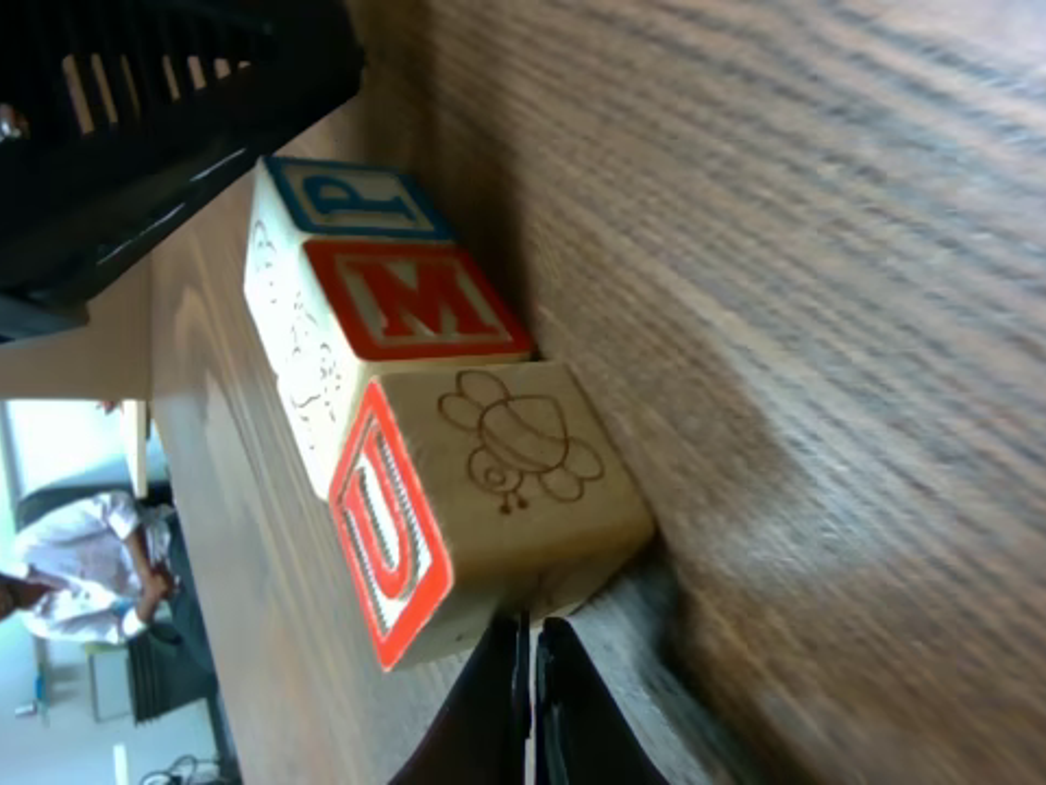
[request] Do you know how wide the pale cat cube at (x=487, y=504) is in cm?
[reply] Approximately 4.1 cm
